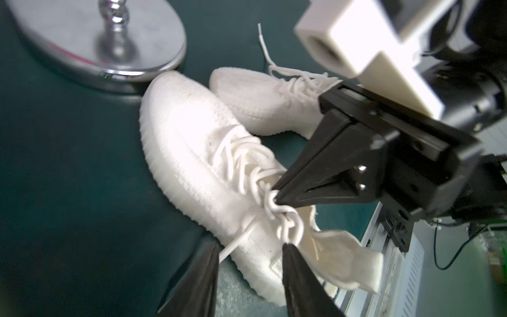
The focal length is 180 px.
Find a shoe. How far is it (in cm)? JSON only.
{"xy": [214, 168], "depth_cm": 14.9}
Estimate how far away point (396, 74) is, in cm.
8.5
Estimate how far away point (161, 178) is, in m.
0.15
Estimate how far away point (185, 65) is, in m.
0.23
